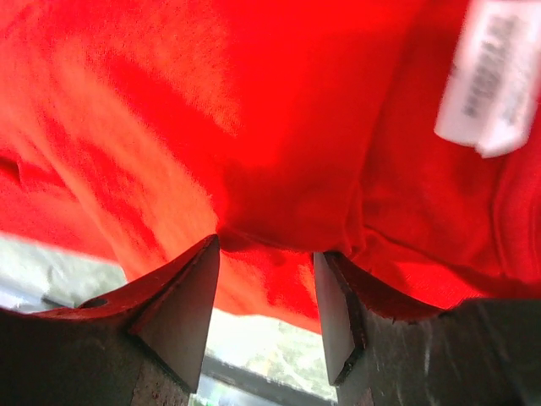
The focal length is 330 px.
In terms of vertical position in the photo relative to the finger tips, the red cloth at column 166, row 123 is further up.
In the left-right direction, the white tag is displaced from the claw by 5.5 cm right.
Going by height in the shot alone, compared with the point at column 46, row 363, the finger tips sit higher.
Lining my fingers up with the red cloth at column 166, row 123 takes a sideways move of 4.0 cm left.
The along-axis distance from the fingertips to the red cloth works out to 3.0 cm.
